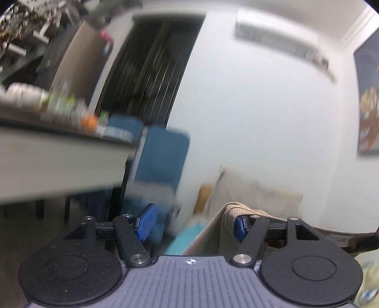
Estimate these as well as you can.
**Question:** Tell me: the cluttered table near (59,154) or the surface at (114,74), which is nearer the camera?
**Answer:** the cluttered table near (59,154)

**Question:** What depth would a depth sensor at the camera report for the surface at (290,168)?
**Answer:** about 1.20 metres

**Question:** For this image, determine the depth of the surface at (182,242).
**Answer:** about 0.75 metres

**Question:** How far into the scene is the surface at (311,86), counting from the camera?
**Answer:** about 1.19 metres

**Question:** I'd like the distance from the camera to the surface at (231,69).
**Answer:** about 1.22 metres

